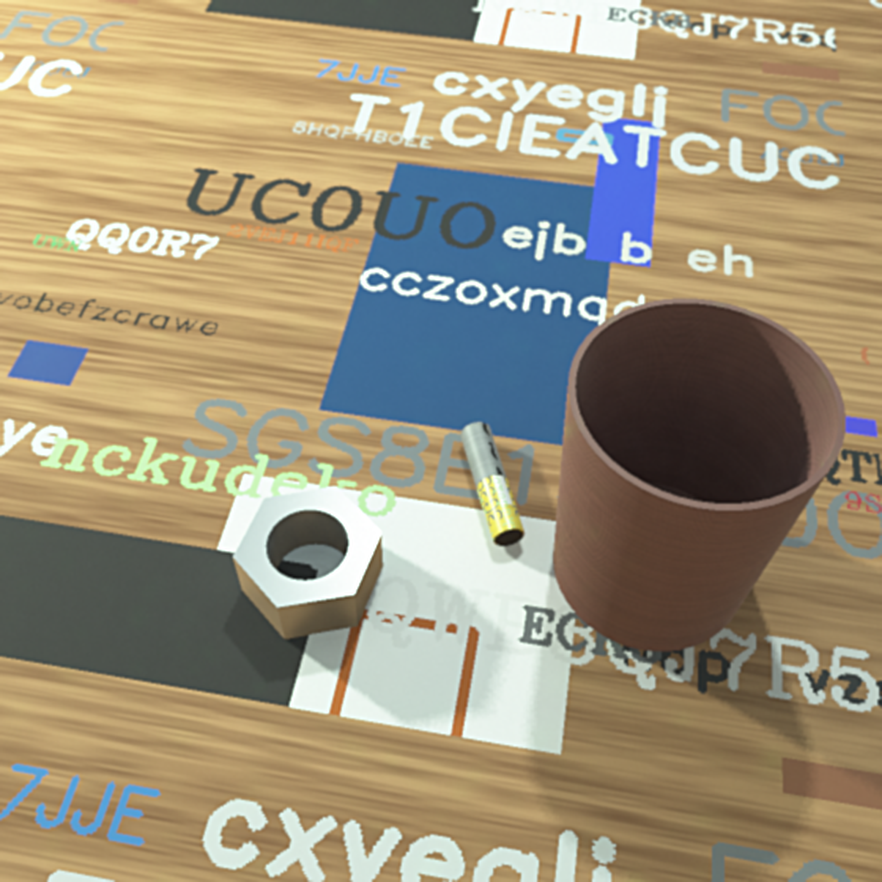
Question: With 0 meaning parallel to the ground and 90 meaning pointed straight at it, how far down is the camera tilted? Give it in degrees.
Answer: 53 deg.

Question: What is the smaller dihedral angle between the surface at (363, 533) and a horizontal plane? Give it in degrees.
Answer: 0 deg.

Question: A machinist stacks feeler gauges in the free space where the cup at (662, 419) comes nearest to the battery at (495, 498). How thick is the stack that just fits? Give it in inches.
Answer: 0.4 inches.

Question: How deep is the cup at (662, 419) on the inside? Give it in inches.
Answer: 3.1 inches.

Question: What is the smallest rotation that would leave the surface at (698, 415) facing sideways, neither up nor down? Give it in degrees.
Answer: 3 deg.

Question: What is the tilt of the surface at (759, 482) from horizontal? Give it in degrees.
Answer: 87 deg.

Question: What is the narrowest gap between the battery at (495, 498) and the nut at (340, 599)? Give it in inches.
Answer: 1.4 inches.

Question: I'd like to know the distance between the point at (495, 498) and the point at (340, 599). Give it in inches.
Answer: 2.5 inches.

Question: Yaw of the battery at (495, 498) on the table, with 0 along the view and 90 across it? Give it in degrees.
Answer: 14 deg.

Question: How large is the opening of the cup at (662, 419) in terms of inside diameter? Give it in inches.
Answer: 2.6 inches.

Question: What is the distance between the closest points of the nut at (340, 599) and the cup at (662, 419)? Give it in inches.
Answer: 2.1 inches.

